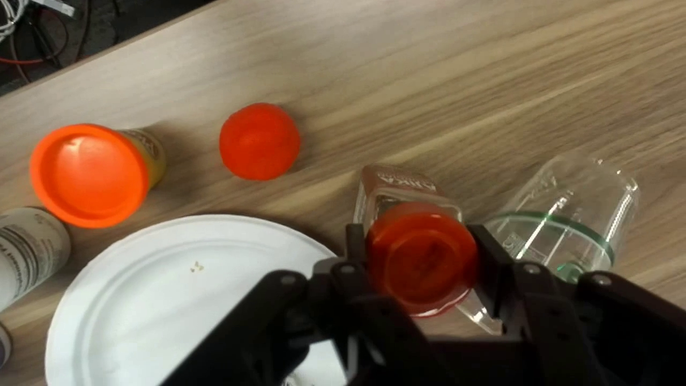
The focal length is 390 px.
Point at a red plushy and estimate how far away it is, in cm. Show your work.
Position in the image: (259, 140)
Opposite edges: (222, 161), (296, 124)
Span in the image = sqrt((296 - 222)^2 + (161 - 124)^2) = 83 px
Actual span ≈ 4.5 cm
Depth = focal length * actual span / span in the image = 390 * 4.5 / 83 = 21.1 cm
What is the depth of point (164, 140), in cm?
24.0
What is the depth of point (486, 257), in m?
0.14
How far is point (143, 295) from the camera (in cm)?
26.2
